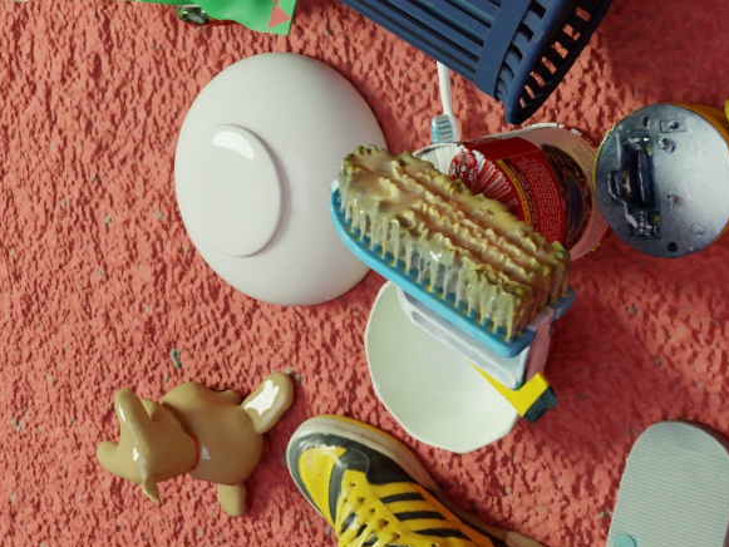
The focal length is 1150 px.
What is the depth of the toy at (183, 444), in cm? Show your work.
Edges: (113, 401), (293, 401)
Actual span parallel to the image plane ≈ 12.9 cm
Span in pixels = 293 − 113 = 180 px
Distance = focal length × actual span / span in pixels = 1150 × 12.9 / 180 = 82.4 cm
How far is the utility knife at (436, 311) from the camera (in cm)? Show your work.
Edges: (329, 197), (572, 304)
Actual span parallel to the image plane ≈ 15.4 cm
Span in pixels = √((572 − 329)² + (304 − 197)²) = 266 px
Distance = focal length × actual span / span in pixels = 1150 × 15.4 / 266 = 66.6 cm
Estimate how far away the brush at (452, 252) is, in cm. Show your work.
Edges: (342, 162), (561, 312)
Actual span parallel to the image plane ≈ 13.3 cm
Span in pixels = √((561 − 342)² + (312 − 162)²) = 265 px
Distance = focal length × actual span / span in pixels = 1150 × 13.3 / 265 = 57.7 cm
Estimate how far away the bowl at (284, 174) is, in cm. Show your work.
Edges: (281, 52), (281, 305)
Actual span parallel to the image plane ≈ 17.0 cm
Span in pixels = 305 − 52 = 253 px
Distance = focal length × actual span / span in pixels = 1150 × 17.0 / 253 = 77.3 cm
